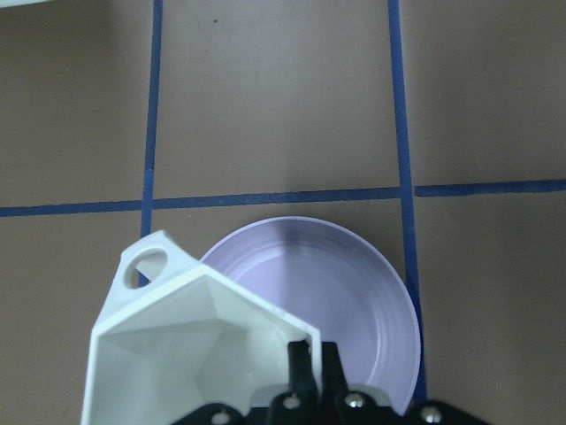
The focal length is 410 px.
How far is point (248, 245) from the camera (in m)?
0.347
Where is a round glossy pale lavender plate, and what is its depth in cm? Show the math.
Pixel: (353, 293)
Edges: (251, 224), (420, 363)
Size in pixels = sqrt((420 - 251)**2 + (363 - 224)**2) = 219 px
Actual size ~ 16.9 cm
Depth = focal length * actual size / size in pixels = 410 * 16.9 / 219 = 31.6 cm
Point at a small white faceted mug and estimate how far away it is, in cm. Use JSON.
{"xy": [189, 346], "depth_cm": 20.0}
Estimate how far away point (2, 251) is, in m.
0.403
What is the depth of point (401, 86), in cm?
36.7
